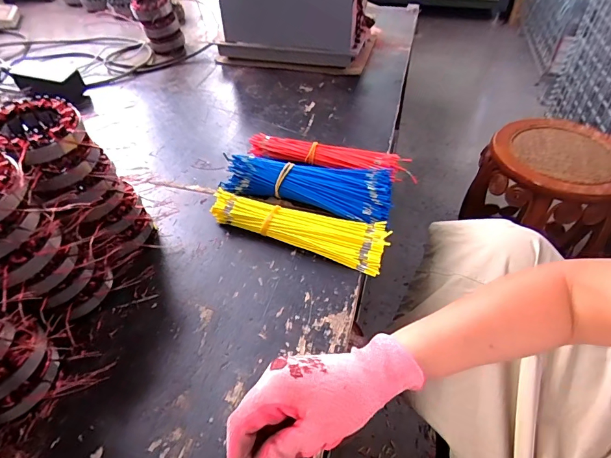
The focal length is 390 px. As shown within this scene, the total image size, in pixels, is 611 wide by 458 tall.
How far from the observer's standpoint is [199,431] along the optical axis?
0.359m

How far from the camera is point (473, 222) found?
57.8 cm

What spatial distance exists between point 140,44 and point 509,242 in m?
0.990

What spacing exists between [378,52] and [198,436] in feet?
2.874

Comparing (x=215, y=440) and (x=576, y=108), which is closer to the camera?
(x=215, y=440)

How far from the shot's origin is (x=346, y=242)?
49.1 centimetres

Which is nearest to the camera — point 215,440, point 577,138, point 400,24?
point 215,440

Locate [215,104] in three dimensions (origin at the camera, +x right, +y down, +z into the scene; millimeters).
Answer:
(-185, -258, 801)

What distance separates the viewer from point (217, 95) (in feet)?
2.717

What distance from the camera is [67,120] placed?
1.270 feet

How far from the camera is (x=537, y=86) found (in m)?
1.836

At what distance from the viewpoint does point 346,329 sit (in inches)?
16.63

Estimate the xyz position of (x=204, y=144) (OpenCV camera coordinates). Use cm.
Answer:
(-18.1, -15.1, 69.4)

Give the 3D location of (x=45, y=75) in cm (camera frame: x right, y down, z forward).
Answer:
(-61.2, -36.2, 91.5)

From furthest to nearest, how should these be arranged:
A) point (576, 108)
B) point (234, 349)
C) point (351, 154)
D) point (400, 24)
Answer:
point (576, 108)
point (400, 24)
point (351, 154)
point (234, 349)

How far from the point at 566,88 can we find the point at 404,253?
2.795ft

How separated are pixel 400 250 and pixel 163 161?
2.635 feet

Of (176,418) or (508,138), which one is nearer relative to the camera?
(176,418)

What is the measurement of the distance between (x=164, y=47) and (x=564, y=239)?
119.3 cm

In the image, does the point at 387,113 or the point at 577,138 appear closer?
the point at 387,113

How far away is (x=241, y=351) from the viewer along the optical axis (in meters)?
0.414

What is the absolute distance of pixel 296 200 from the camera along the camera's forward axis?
21.90 inches

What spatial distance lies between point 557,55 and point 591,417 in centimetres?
167.1
